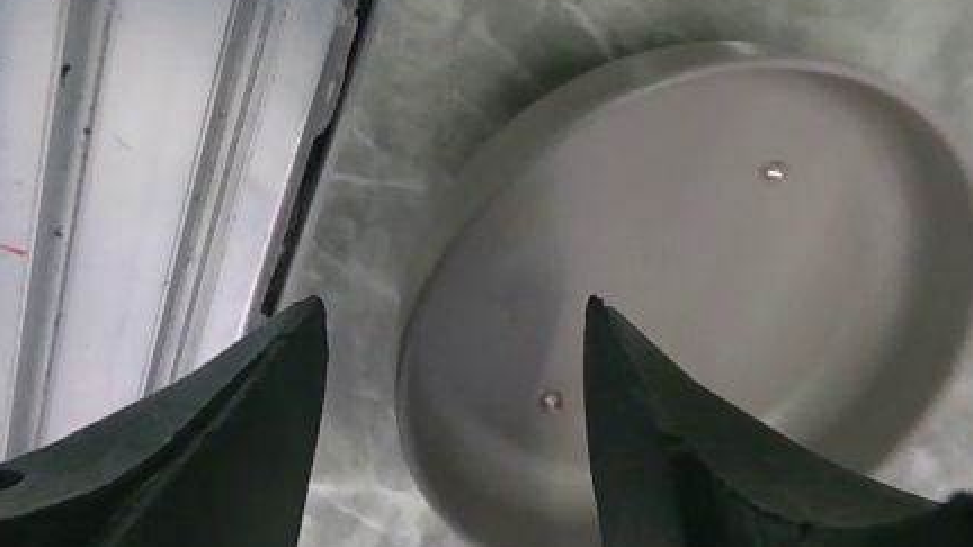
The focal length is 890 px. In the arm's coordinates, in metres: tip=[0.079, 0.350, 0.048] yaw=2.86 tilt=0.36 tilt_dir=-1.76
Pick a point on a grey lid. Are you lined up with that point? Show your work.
Grey lid: at (735, 264)
Going straight down, the gripper lands at: (455, 274)
Gap right in the picture ≈ 0.055 m
Gap up in the picture ≈ -0.008 m
Picture right, in the arm's axes = (cos(yaw), sin(yaw)) = (cos(2.86), sin(2.86)) = (-0.961, 0.278)
Picture up, in the arm's axes = (-sin(yaw), cos(yaw)) = (-0.278, -0.961)
Move = gap right × picture right + gap up × picture up = 0.055 × (-0.961, 0.278) + (-0.008) × (-0.278, -0.961) = (-0.051, 0.023) m
New position = tip + move = (0.079, 0.350) + (-0.051, 0.023) = (0.028, 0.373) m
Length of the move = √((-0.051)² + 0.023²) = 0.056 m
Lined up (within 0.02 m)? 0.056 ≥ 0.02, so no
